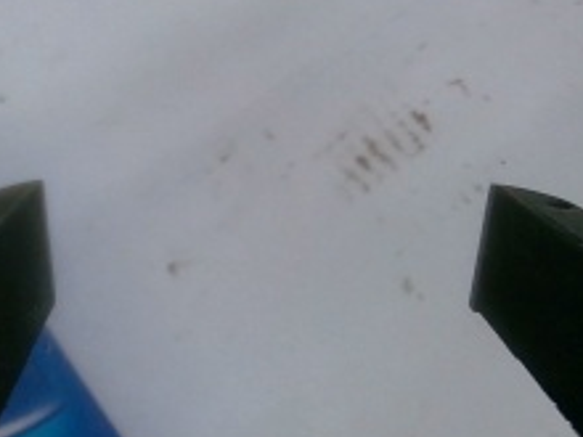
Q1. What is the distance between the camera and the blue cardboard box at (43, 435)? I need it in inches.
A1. I'd say 10.9 inches.

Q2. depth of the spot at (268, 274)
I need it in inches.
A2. Around 14.1 inches.

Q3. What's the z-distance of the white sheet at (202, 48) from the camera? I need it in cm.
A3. Its depth is about 36.0 centimetres.

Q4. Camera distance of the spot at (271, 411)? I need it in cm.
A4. 35.3 centimetres, roughly.

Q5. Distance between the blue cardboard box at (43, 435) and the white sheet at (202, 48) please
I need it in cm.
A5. About 24.3 centimetres apart.

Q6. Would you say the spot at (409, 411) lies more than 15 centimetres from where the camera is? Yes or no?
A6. yes

